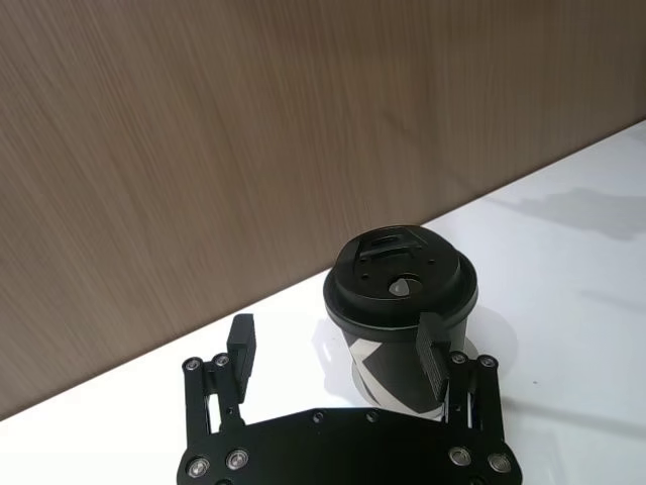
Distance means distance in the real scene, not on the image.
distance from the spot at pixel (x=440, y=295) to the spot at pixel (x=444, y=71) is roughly 25.2 cm
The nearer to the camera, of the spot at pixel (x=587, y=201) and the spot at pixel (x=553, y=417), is the spot at pixel (x=553, y=417).
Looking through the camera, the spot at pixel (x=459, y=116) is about 38.3 cm away.
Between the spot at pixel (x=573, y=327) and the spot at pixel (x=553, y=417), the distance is 7.6 cm.
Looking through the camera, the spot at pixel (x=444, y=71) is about 35.4 cm away.
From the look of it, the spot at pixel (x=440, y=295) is 18.4 cm from the camera.
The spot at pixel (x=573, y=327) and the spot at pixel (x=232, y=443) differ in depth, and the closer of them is the spot at pixel (x=232, y=443).
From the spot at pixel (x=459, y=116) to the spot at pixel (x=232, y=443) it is 36.6 cm.
